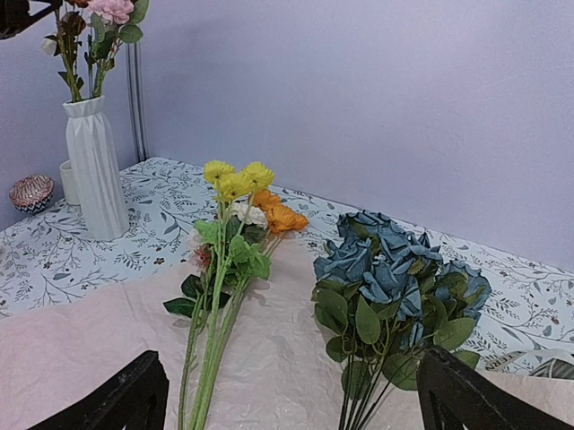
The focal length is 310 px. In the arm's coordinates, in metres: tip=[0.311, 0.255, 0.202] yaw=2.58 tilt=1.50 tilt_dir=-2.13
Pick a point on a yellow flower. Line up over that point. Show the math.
Yellow flower: at (216, 170)
Where the gripper would land: below the image
Error right in the image ≈ -0.112 m
Error up in the image ≈ 0.389 m
Image right, in the arm's axes = (cos(yaw), sin(yaw)) = (cos(2.58), sin(2.58)) = (-0.846, 0.533)
Image up, in the arm's axes = (-sin(yaw), cos(yaw)) = (-0.533, -0.846)
Move = error right × image right + error up × image up = -0.112 × (-0.846, 0.533) + 0.389 × (-0.533, -0.846) = (-0.113, -0.389) m
New position = tip + move = (0.311, 0.255) + (-0.113, -0.389) = (0.198, -0.134) m
Distance to move = √((-0.113)² + (-0.389)²) = 0.405 m
Lined up before moving (within 0.02 m)? 0.405 ≥ 0.02, so no
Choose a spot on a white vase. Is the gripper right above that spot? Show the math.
White vase: at (88, 130)
Where the gripper would land: below the image
Error right in the image ≈ -0.295 m
Error up in the image ≈ 0.330 m
Image right, in the arm's axes = (cos(yaw), sin(yaw)) = (cos(2.58), sin(2.58)) = (-0.846, 0.533)
Image up, in the arm's axes = (-sin(yaw), cos(yaw)) = (-0.533, -0.846)
Move = error right × image right + error up × image up = -0.295 × (-0.846, 0.533) + 0.330 × (-0.533, -0.846) = (0.074, -0.436) m
New position = tip + move = (0.311, 0.255) + (0.074, -0.436) = (0.385, -0.181) m
Distance to move = √(0.074² + (-0.436)²) = 0.442 m
Lined up (within 0.02 m)? 0.442 ≥ 0.02, so no
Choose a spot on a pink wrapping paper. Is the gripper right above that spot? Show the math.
Pink wrapping paper: at (278, 381)
Where the gripper would land: below the image
Error right in the image ≈ -0.007 m
Error up in the image ≈ 0.103 m
Image right, in the arm's axes = (cos(yaw), sin(yaw)) = (cos(2.58), sin(2.58)) = (-0.846, 0.533)
Image up, in the arm's axes = (-sin(yaw), cos(yaw)) = (-0.533, -0.846)
Move = error right × image right + error up × image up = -0.007 × (-0.846, 0.533) + 0.103 × (-0.533, -0.846) = (-0.049, -0.091) m
New position = tip + move = (0.311, 0.255) + (-0.049, -0.091) = (0.262, 0.164) m
Distance to move = √((-0.049)² + (-0.091)²) = 0.103 m
Lined up (within 0.02 m)? 0.103 ≥ 0.02, so no
